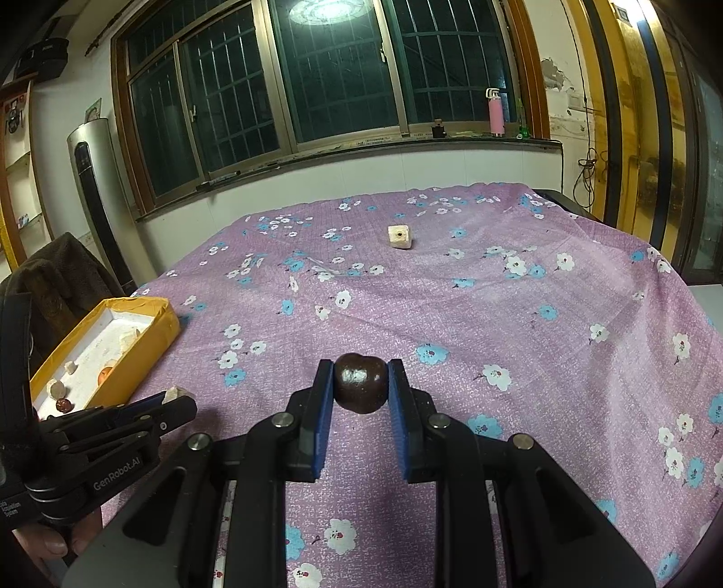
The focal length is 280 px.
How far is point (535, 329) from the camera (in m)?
0.206
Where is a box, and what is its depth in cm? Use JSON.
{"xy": [136, 358], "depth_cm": 22.7}
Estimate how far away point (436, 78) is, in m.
1.068
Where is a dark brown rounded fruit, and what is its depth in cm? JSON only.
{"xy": [360, 382], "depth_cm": 11.0}
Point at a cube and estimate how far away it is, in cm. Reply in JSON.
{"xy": [400, 237], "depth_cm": 36.4}
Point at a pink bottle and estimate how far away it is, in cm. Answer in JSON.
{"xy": [495, 111], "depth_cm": 92.9}
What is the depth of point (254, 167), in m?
1.390
